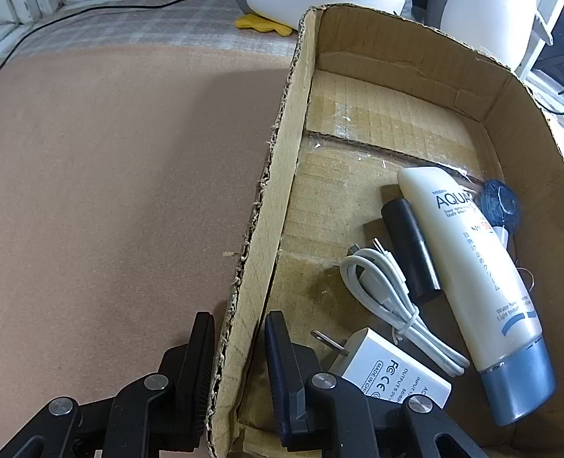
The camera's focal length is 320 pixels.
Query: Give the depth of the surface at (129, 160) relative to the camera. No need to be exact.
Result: 0.17 metres
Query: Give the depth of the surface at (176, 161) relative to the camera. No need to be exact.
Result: 0.17 metres
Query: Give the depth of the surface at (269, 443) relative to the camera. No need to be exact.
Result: 0.10 metres
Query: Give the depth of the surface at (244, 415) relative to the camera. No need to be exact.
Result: 0.11 metres
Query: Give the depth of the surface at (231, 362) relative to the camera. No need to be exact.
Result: 0.08 metres
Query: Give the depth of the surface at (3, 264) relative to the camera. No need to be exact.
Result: 0.13 metres
